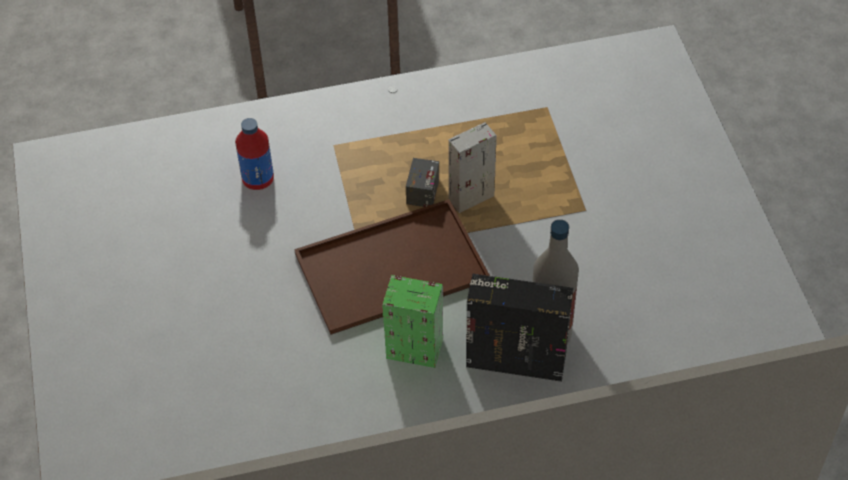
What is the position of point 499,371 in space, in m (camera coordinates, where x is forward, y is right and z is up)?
(2.566, 0.131, -0.228)

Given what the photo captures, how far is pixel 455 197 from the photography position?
276.4 cm

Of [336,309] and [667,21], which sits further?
[667,21]

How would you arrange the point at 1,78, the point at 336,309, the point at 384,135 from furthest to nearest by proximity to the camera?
the point at 1,78 → the point at 384,135 → the point at 336,309

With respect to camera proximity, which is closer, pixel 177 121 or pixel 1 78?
pixel 177 121

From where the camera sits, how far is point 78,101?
412.9 centimetres

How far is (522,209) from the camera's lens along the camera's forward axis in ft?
9.14

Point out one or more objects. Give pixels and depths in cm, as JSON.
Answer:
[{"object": "box", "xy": [422, 182], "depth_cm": 276.1}]

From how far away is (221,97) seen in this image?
4129mm

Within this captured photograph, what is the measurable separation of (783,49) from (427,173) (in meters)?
1.80

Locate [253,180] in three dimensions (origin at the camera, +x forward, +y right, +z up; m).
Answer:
(2.806, -0.323, 0.113)

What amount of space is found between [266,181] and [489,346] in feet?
1.94

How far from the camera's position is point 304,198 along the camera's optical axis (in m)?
2.81

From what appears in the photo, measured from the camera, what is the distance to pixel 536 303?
7.916 feet

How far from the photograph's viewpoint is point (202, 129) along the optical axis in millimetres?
2926

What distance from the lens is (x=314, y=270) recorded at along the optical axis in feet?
8.87

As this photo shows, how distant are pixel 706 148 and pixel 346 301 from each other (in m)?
0.78

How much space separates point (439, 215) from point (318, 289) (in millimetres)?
277
